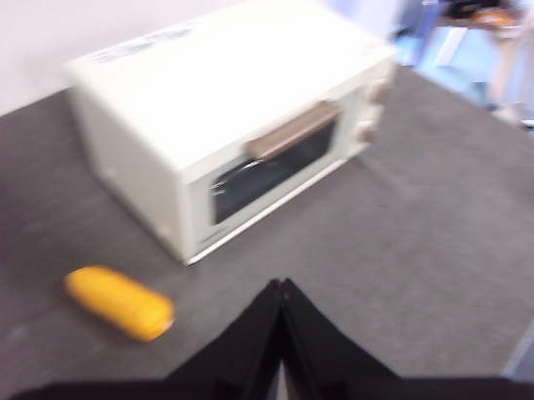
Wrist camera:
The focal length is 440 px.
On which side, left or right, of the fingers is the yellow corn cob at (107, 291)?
Left
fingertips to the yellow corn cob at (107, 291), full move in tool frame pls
Left: 196 millimetres / down: 197 millimetres / forward: 330 millimetres
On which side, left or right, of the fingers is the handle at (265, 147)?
Left
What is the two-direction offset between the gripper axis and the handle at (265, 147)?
Left: 16 millimetres / down: 34 millimetres
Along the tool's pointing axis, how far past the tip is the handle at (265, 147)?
342 millimetres
